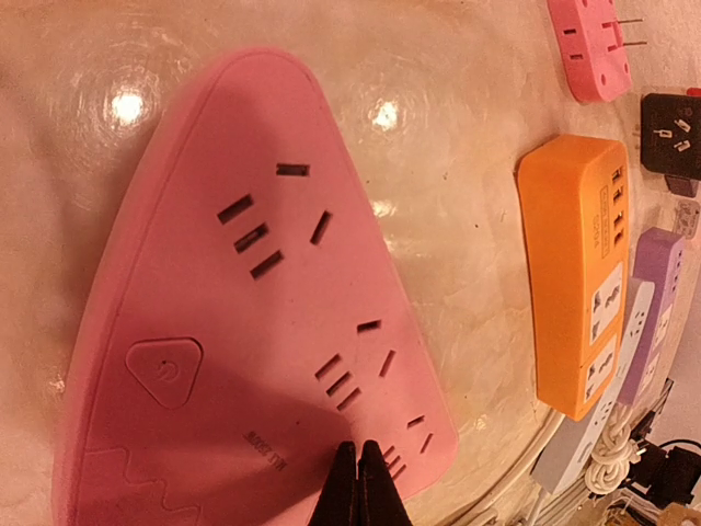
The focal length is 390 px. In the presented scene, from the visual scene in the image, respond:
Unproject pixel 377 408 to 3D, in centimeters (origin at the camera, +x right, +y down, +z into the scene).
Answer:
(0.7, 3.9, 10.0)

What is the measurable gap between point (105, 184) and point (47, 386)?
0.062 metres

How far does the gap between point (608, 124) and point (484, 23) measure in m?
0.117

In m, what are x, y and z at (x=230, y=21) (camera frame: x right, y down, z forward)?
(-0.032, -0.065, 0.086)

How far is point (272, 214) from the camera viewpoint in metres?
0.073

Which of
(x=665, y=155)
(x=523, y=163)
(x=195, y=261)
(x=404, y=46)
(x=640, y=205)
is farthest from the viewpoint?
(x=640, y=205)

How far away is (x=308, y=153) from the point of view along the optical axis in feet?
0.248

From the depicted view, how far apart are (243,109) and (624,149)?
0.525 ft

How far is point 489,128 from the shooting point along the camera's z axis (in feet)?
0.453

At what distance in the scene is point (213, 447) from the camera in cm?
7.2

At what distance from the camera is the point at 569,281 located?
5.92 inches

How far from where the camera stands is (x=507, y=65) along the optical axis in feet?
0.444

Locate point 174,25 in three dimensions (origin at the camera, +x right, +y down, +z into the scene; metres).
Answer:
(-0.046, -0.062, 0.080)

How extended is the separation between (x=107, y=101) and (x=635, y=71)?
0.298 meters

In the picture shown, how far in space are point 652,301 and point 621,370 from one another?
6.6 centimetres

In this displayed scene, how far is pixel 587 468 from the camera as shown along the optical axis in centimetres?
34.6

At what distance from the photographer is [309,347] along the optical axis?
3.28 inches

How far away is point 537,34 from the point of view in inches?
5.50

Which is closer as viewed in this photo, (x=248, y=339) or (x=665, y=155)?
(x=248, y=339)

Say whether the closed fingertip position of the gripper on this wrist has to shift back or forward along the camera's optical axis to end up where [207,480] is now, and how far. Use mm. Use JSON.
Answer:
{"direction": "back", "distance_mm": 22}

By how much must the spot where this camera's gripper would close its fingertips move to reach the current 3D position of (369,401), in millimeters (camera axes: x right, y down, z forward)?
(4, -14, 4)

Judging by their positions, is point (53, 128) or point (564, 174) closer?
point (53, 128)

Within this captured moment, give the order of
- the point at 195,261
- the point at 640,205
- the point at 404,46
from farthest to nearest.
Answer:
the point at 640,205 → the point at 404,46 → the point at 195,261

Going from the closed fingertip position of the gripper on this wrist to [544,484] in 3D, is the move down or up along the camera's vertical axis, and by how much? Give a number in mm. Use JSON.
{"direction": "down", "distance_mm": 119}

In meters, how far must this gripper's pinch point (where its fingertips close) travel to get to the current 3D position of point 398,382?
0.023

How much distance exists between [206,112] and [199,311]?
0.119 ft

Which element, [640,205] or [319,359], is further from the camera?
[640,205]
